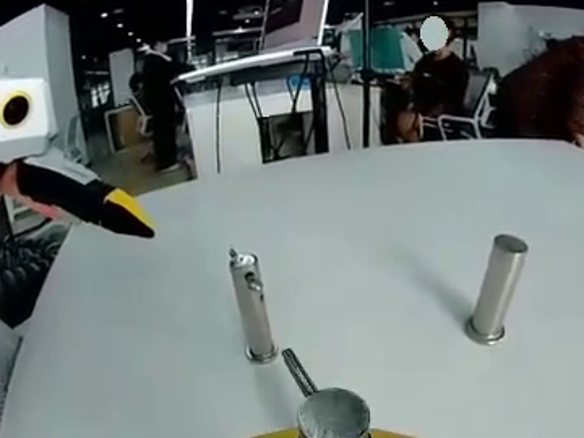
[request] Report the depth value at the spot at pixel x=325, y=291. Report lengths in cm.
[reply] 23.4cm
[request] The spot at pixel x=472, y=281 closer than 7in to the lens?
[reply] no
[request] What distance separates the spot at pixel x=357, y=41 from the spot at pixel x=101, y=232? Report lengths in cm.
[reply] 176.9cm
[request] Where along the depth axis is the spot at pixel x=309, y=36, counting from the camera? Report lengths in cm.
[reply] 57.6cm
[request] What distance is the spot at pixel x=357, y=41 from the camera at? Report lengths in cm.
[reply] 171.1cm
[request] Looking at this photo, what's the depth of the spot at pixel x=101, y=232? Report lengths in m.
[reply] 0.375m
